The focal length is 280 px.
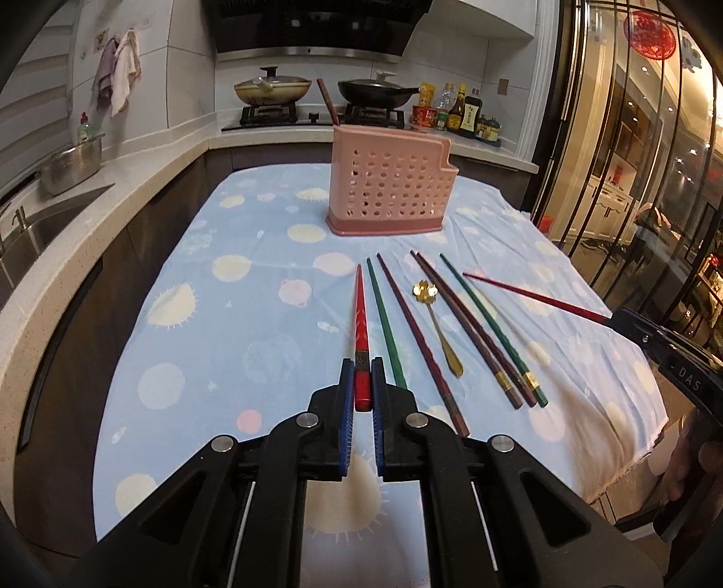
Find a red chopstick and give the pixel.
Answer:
[359, 317]

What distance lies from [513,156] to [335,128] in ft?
3.44

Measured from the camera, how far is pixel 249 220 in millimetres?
385

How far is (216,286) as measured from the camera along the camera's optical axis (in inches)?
10.76

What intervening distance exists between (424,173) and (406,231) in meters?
0.09

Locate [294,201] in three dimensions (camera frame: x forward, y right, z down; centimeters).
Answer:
(44.9, -11.5, -15.9)

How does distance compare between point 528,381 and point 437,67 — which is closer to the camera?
point 528,381

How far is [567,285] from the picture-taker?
37.0 cm

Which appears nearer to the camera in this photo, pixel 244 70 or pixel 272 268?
pixel 272 268

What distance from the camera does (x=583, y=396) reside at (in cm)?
21.1

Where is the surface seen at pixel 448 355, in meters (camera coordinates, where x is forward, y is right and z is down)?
(0.241, 0.079, 0.056)

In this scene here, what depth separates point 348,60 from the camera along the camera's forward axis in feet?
3.31

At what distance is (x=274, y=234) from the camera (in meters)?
0.36

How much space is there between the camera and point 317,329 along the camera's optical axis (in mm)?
250

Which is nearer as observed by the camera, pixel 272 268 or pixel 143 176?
pixel 272 268

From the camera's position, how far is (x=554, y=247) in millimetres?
472

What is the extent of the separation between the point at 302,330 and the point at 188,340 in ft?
0.36

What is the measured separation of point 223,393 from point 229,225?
267mm
